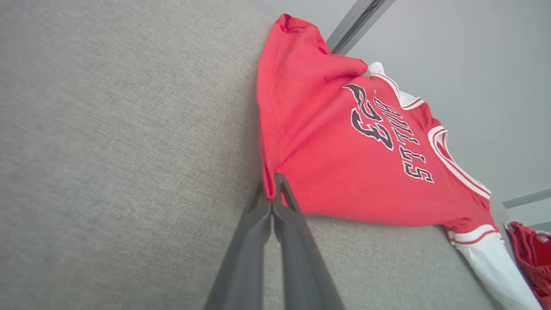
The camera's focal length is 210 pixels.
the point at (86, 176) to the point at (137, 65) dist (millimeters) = 85
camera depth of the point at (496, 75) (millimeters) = 543
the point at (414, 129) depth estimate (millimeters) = 322
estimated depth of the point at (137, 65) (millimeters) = 148
